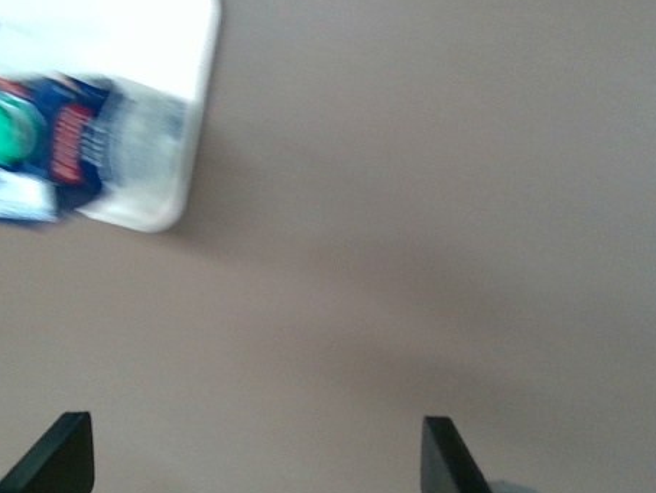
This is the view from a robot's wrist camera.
**Question:** Give me the depth of the dark blue milk at column 23, row 143. Answer in mm. Roughly is fine. Spell it out.
**Answer:** two hundred seventy-one millimetres

**Question:** how far between the surface at column 587, row 16 and the dark blue milk at column 23, row 143
Answer in mm. Roughly is fine. Spell it out.
**Answer:** three hundred ninety-eight millimetres

**Question:** In this photo, does the surface at column 266, row 162 lie less than 800 millimetres from the point the shot was taken from?
**Answer:** yes

**Question:** Let me check the distance from the surface at column 266, row 162 to the surface at column 337, row 188. Answer in mm. Roughly is fine. Spell it out.
**Answer:** sixty-three millimetres

**Question:** Tell me the distance from the camera to the surface at column 405, row 104. Answer in mm. Roughly is fine. Spell it out.
**Answer:** four hundred forty-six millimetres

